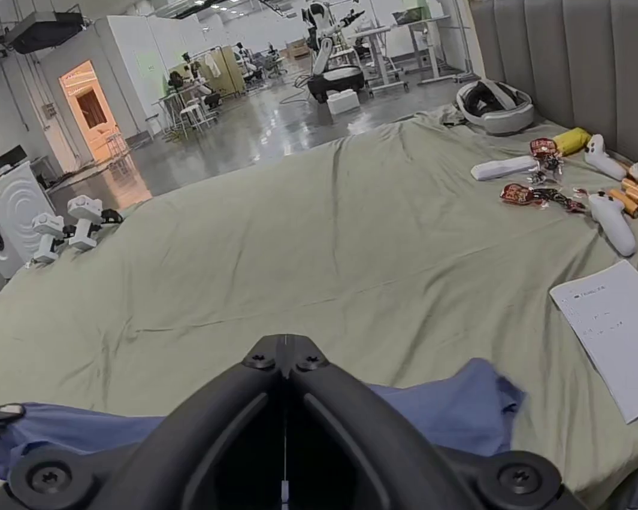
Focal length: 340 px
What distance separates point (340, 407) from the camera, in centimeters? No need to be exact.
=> 8
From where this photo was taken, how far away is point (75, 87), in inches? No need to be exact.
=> 224
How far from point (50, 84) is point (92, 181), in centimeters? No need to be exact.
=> 357
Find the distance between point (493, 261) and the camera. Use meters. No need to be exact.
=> 0.48
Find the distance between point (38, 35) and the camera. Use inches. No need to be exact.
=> 165
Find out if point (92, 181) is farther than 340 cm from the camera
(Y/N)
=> Y
